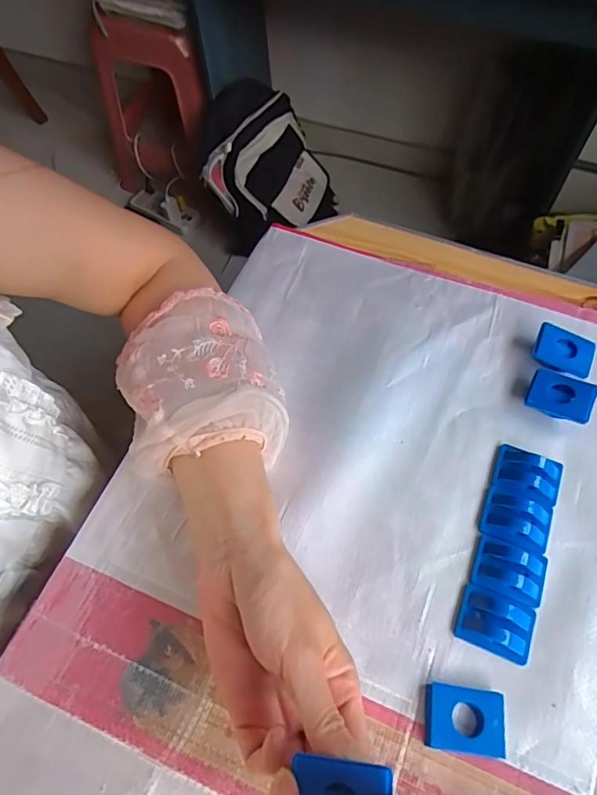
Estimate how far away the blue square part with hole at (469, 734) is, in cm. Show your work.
Edge pixels: (424, 720), (504, 720)
Physical span ≈ 4.6 cm
Span in the image = 504 − 424 = 80 px
Focal length ≈ 510 px
Depth = focal length × physical span ÷ span in the image = 510 × 4.6 ÷ 80 = 29.3 cm
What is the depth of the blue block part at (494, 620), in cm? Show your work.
Edge pixels: (457, 610), (532, 639)
Physical span ≈ 4.9 cm
Span in the image = √((532 − 457)² + (639 − 610)²) = 80 px
Depth = focal length × physical span ÷ span in the image = 510 × 4.9 ÷ 80 = 31.2 cm
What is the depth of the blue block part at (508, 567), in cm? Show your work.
Edge pixels: (472, 560), (544, 584)
Physical span ≈ 4.9 cm
Span in the image = √((544 − 472)² + (584 − 560)²) = 76 px
Depth = focal length × physical span ÷ span in the image = 510 × 4.9 ÷ 76 = 32.9 cm
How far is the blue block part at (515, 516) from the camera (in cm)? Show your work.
Edge pixels: (481, 507), (549, 530)
Physical span ≈ 4.9 cm
Span in the image = √((549 − 481)² + (530 − 507)²) = 72 px
Depth = focal length × physical span ÷ span in the image = 510 × 4.9 ÷ 72 = 34.7 cm
